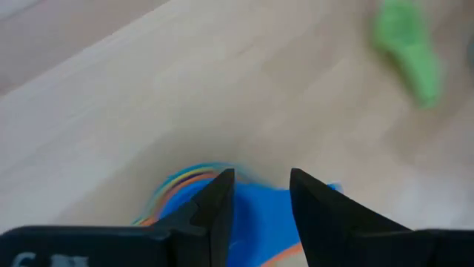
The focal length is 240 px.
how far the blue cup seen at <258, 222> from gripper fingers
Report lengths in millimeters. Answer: 52
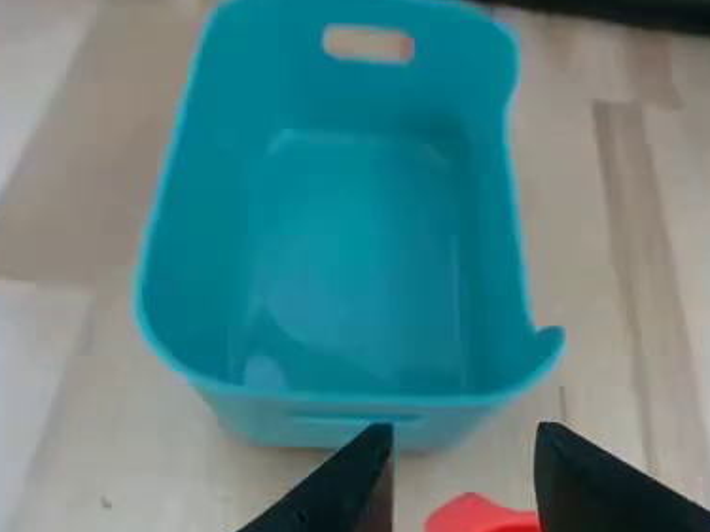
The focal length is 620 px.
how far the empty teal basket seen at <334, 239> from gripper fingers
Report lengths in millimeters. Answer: 144
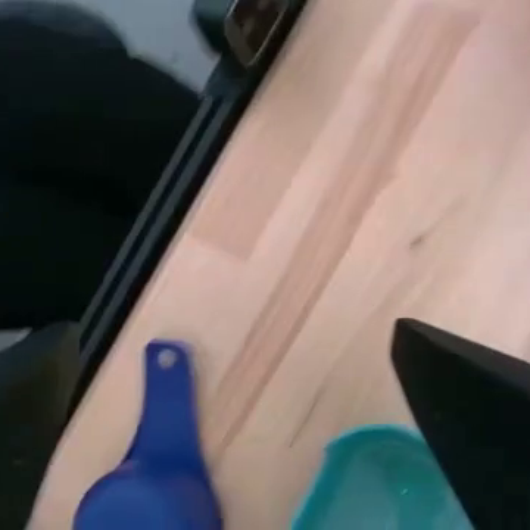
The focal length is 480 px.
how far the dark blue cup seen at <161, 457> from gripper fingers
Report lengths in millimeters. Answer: 192
